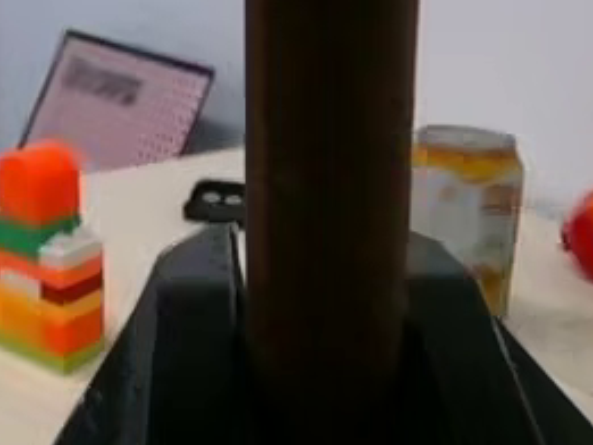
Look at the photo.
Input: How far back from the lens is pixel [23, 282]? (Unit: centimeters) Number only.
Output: 43.5
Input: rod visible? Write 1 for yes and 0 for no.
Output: 1
